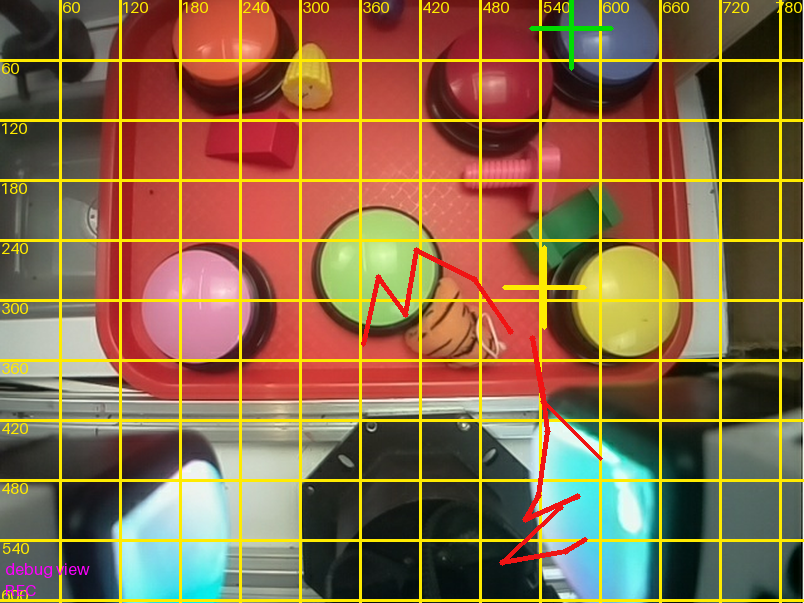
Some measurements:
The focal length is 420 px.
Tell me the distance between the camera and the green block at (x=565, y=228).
around 28.0 centimeters
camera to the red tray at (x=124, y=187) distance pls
around 29.0 centimeters
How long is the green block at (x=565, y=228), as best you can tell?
around 6.7 centimeters
